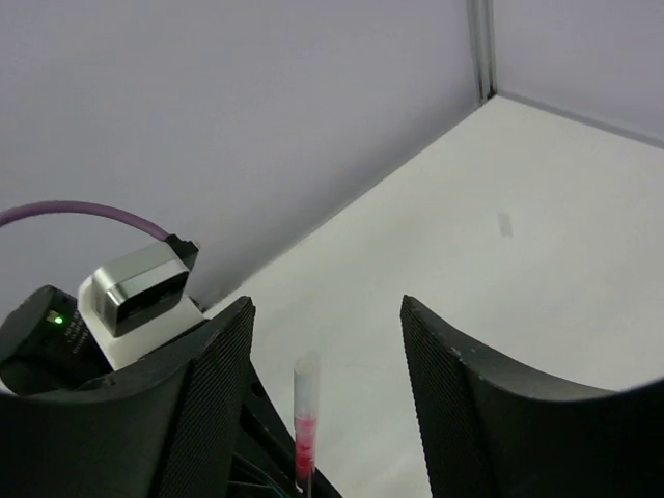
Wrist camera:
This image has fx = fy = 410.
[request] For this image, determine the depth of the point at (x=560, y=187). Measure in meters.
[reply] 0.608
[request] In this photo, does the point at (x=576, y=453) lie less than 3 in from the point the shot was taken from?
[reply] Yes
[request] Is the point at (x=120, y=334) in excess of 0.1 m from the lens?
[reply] Yes
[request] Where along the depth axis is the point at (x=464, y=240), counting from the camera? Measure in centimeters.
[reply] 60.7
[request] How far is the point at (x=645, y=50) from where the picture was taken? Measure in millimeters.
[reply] 555
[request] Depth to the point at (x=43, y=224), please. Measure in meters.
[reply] 0.548
